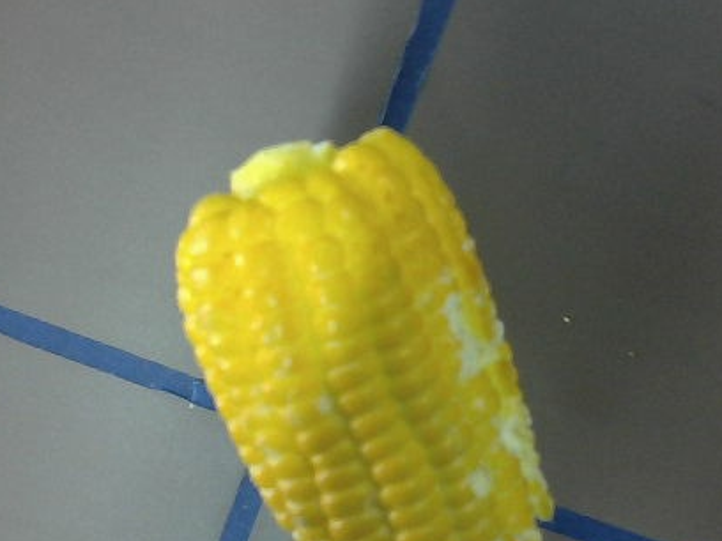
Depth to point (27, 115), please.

Somewhere near 11.1 in.

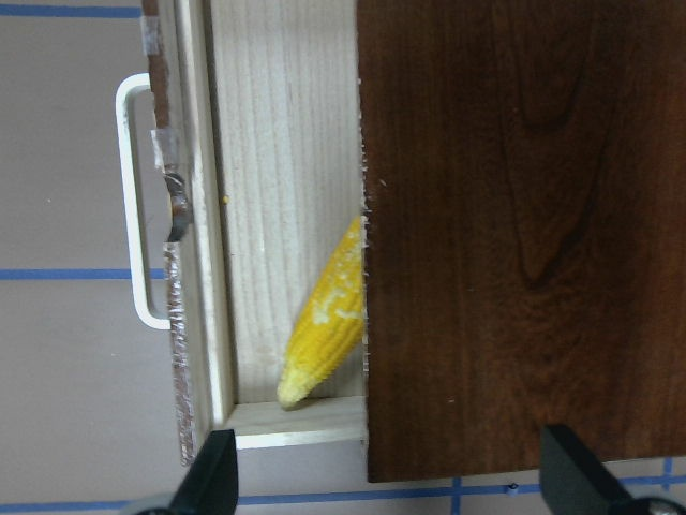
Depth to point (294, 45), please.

Somewhere near 13.6 in.

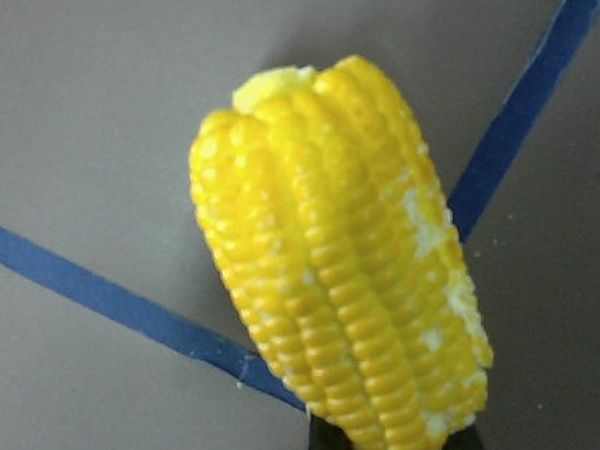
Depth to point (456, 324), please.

Somewhere near 5.1 in.

